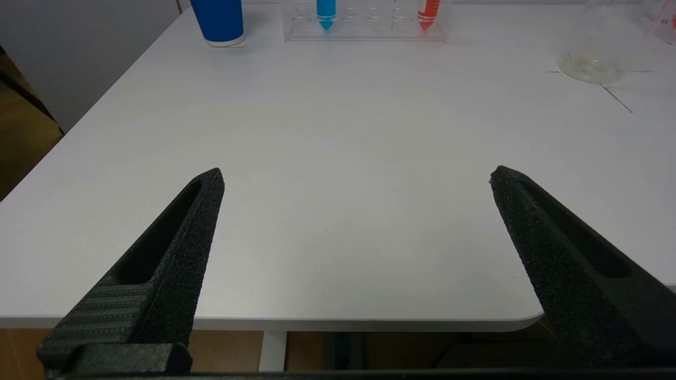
Along the viewing direction, how far away is the point at (316, 143)?
(1) 0.334 meters
(2) 0.175 meters
(1) 0.334 meters
Report the depth value at the point at (613, 196).
(1) 0.283 meters
(2) 0.138 meters
(1) 0.283 meters
How far away does the point at (118, 207) sit from the point where this was shot?
(1) 0.280 meters
(2) 0.171 meters
(1) 0.280 meters
Estimate the camera's range to the point at (151, 256).
(1) 0.018 meters
(2) 0.038 meters
(3) 0.082 meters
(4) 0.176 meters
(3) 0.082 meters
Judge whether the point at (294, 284) lies more than 0.46 meters away from the camera.
(1) Yes
(2) No
(2) No
What is the distance between the camera and the point at (71, 61)?
(1) 0.544 meters
(2) 1.535 meters
(3) 1.086 meters
(4) 0.769 meters
(4) 0.769 meters
